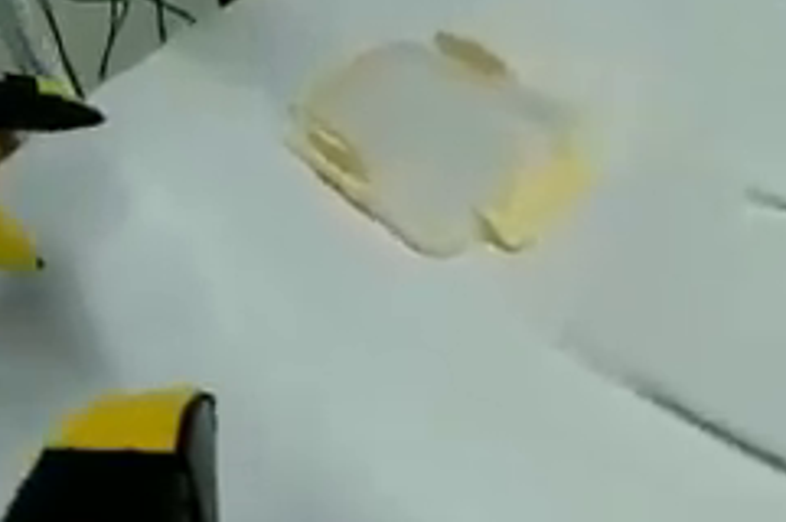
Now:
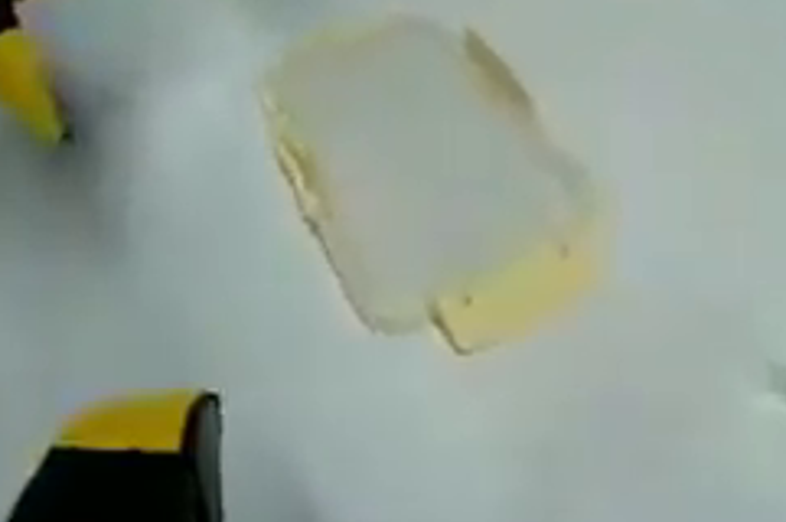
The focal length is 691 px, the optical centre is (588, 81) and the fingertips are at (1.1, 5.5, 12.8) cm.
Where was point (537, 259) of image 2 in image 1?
[546, 169]
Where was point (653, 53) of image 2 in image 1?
[592, 9]
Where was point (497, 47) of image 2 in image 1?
[468, 35]
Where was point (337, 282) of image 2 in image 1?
[394, 236]
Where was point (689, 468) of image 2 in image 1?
[711, 270]
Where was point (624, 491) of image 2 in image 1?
[667, 300]
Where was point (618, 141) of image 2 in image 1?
[585, 73]
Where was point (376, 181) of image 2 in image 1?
[403, 156]
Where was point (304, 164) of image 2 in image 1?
[345, 160]
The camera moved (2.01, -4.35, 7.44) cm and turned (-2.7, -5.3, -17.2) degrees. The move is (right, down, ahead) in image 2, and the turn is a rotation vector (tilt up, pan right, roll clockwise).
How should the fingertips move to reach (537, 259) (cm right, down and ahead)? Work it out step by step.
Match in image 1: (546, 169)
Lens distortion: small
Without the rotation = (546, 169) rotated by (2.7, 5.3, 17.2) degrees = (590, 130)
Parallax in y = 130 - 259 = -129 px
Pixels from centre = 130 - 81 = 49 px
Depth = (focal length * move down - pixels from centre * move ahead) / parallax = (691 * (-4.35) - 49 * 7.44) / (-129) = (-3005.85 - 364.56) / (-129) = -3370.41 / (-129) = 26.1 cm
Right of the camera: about -2.0 cm
Down from the camera: about 6.9 cm
From the fingertips = (right, down, depth) - fingertips = (-2.0, 6.9, 26.1) - (1.1, 5.5, 12.8) = (-3.1, 1.4, 13.3) cm
Would closing now pinch that exact spot? no
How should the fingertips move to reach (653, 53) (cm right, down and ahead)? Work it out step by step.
Match in image 1: (592, 9)
Lens distortion: small
Without the rotation = (592, 9) rotated by (2.7, 5.3, 17.2) degrees = (682, -10)
Parallax in y = -10 - 53 = -63 px
Pixels from centre = -10 - 81 = -91 px
Depth = (focal length * move down - pixels from centre * move ahead) / parallax = (691 * (-4.35) - (-91) * 7.44) / (-63) = (-3005.85 - (-677.04)) / (-63) = -2328.81 / (-63) = 37.0 cm
Right of the camera = (x - centre x) * depth / focal length = (653 - 588) * 37.0 / 691 = 3.5 cm
Down from the camera = (y - centre y) * depth / focal length = (53 - 81) * 37.0 / 691 = -1.5 cm
From the fingertips = (right, down, depth) - fingertips = (3.5, -1.5, 37.0) - (1.1, 5.5, 12.8) = (2.4, -7.0, 24.2) cm
Would closing now pinch that exact spot? no
